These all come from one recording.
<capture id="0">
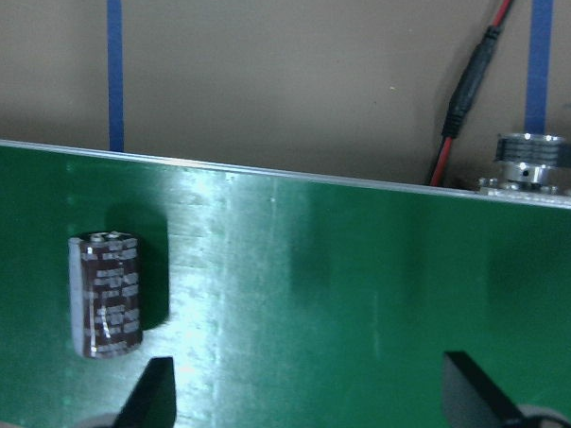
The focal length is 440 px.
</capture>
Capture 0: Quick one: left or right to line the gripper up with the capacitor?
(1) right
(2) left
(2) left
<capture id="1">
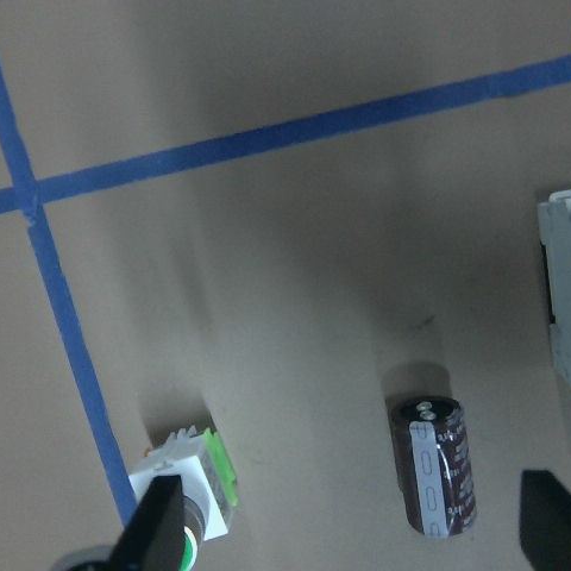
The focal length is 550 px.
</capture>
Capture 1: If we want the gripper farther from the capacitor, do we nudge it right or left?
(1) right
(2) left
(2) left
